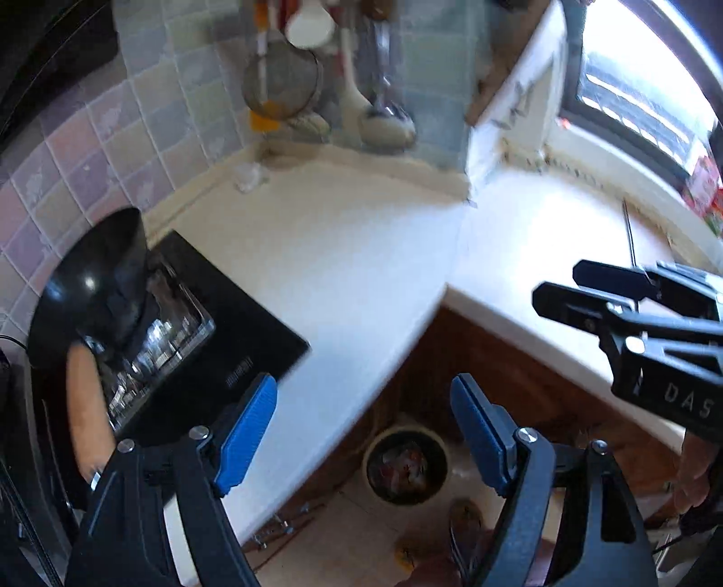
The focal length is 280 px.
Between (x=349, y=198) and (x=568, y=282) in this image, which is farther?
(x=349, y=198)

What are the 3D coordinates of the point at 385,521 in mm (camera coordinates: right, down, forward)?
(81, 712, 714)

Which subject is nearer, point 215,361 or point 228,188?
point 215,361

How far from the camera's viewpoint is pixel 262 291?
334 mm

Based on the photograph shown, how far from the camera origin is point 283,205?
0.446 meters

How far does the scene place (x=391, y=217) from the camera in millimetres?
399

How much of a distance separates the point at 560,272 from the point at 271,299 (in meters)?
0.387

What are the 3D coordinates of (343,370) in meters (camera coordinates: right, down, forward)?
(-0.017, 0.063, 0.267)

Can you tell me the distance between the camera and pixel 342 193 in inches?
17.76

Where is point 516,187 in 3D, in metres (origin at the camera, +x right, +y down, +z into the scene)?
(0.302, -0.229, 0.446)

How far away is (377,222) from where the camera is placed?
0.394 meters

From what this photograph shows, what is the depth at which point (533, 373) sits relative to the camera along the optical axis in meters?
0.319

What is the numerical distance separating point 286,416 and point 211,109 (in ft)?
2.033

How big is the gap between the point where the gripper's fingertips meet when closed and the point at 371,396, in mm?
145

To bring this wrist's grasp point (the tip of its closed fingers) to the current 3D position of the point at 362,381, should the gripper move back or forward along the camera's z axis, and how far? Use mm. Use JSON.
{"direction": "forward", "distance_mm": 128}

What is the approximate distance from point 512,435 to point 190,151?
0.677m

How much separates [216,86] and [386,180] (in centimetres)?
44.2

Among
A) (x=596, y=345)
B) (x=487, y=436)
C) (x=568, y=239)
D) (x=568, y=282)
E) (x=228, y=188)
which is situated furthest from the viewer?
(x=228, y=188)

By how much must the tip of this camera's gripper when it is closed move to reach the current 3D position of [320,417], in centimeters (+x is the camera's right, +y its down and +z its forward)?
(-3.7, 6.8, 10.9)

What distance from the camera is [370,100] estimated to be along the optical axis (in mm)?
350

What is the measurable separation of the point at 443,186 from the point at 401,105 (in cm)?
15.4

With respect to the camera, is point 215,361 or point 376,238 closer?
point 215,361

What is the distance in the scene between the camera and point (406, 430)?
2.286ft

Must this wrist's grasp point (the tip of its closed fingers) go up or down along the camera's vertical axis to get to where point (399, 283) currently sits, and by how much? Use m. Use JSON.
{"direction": "up", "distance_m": 0.060}

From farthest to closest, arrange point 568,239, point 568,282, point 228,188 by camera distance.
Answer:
point 228,188, point 568,239, point 568,282

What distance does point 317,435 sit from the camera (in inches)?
9.08

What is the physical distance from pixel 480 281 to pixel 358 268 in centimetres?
15.0
